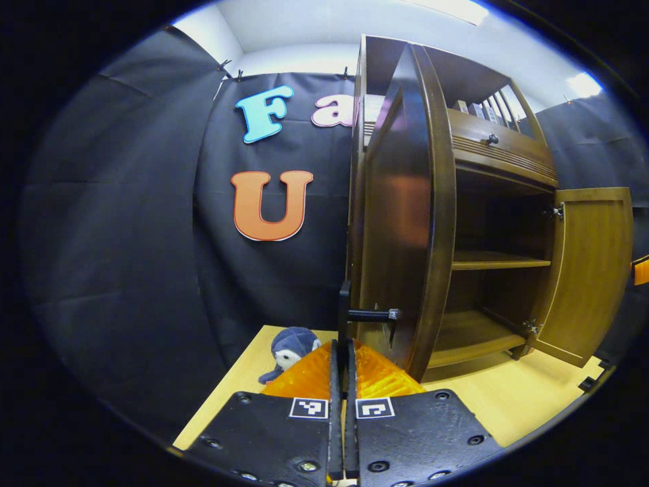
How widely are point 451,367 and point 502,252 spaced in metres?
0.433

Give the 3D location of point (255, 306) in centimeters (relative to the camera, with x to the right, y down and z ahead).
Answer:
(-28.2, 28.1, 80.5)

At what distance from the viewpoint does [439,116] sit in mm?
119

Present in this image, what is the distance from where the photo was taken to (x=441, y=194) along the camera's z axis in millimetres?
123

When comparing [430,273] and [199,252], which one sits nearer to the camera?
[430,273]

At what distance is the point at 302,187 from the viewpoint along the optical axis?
0.765 meters

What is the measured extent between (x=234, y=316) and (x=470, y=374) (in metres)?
0.880

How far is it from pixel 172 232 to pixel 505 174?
947 mm

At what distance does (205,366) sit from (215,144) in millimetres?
1014

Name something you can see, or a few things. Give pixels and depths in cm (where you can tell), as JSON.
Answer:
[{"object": "small grey plush toy", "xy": [290, 348], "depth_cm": 33.8}, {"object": "cabinet", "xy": [501, 152], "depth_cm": 30.4}, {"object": "pale worktop", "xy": [524, 399]}, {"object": "shelf", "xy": [501, 260], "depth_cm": 36.7}]

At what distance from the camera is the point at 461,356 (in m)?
0.395

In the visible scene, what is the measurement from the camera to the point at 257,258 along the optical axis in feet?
2.576

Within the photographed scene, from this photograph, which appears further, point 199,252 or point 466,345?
point 199,252

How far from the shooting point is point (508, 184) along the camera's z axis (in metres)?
0.352

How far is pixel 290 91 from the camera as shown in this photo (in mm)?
736

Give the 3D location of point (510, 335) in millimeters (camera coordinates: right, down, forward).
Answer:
(548, 318, 411)

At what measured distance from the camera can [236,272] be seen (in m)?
0.788

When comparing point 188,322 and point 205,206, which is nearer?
point 188,322
